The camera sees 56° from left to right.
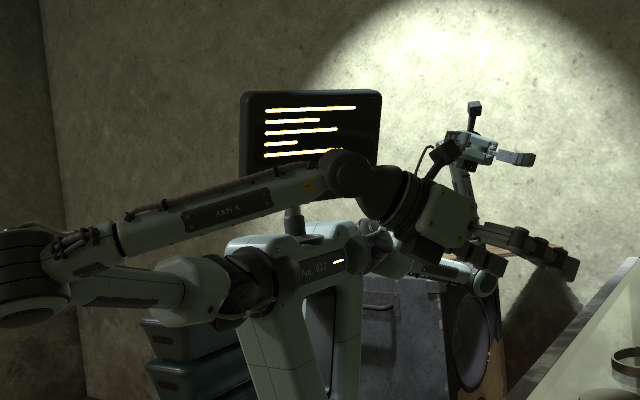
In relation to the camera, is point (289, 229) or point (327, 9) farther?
point (327, 9)

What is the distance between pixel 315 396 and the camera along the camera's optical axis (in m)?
1.021

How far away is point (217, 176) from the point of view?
105.27 inches

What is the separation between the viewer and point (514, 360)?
77.86 inches

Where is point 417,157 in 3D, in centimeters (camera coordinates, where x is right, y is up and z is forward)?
(34.2, 14.9, 210.5)

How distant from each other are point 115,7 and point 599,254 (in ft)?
8.026

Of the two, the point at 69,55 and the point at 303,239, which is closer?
the point at 303,239

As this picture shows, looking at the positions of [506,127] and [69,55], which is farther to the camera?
[69,55]

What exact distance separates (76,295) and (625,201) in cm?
159.1

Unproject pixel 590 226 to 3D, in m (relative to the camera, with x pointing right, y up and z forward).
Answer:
(0.811, -0.079, 1.802)

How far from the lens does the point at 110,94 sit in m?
3.049

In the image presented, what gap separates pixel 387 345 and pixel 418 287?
0.656 ft

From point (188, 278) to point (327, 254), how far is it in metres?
0.321

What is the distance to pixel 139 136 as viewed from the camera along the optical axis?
295.2cm

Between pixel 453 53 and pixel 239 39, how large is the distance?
37.82 inches

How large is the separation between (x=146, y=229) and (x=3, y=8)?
3.168m

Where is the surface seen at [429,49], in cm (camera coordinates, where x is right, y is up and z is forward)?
(37.2, 51.1, 204.0)

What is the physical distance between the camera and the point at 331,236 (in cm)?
110.0

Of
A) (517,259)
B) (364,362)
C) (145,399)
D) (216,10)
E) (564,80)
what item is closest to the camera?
(364,362)

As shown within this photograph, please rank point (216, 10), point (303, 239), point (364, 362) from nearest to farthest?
point (303, 239), point (364, 362), point (216, 10)

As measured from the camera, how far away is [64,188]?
336.7 centimetres

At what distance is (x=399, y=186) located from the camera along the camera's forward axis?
0.597 metres

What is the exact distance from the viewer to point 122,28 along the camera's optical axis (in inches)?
115.94
